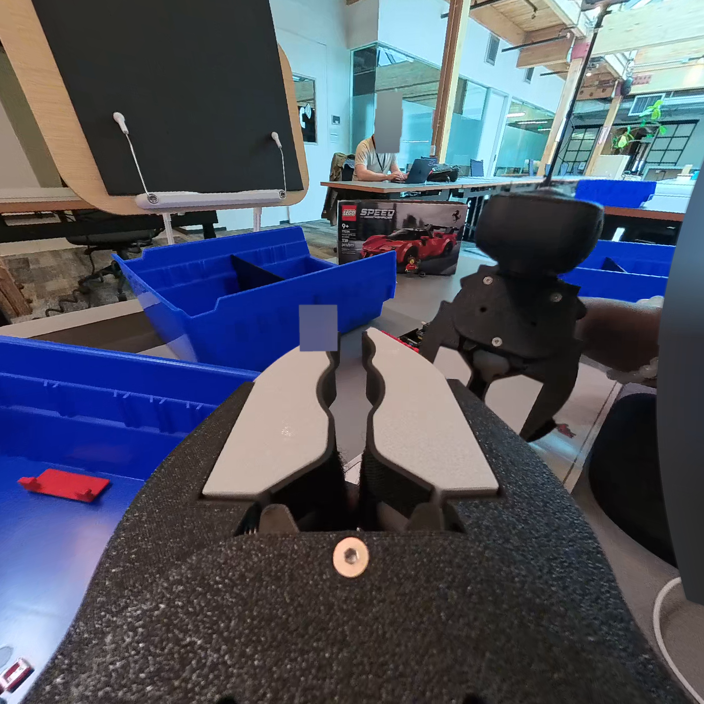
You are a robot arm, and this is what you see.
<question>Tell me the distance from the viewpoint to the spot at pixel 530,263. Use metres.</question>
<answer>0.124 m</answer>
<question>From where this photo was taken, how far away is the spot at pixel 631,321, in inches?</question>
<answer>8.3 in</answer>
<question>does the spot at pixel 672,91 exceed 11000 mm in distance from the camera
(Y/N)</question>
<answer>N</answer>
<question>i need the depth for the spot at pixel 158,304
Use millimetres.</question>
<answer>268 mm</answer>
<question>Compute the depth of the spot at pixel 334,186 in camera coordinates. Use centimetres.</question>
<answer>252.1 cm</answer>
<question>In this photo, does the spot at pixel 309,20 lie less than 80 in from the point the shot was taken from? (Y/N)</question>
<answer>N</answer>
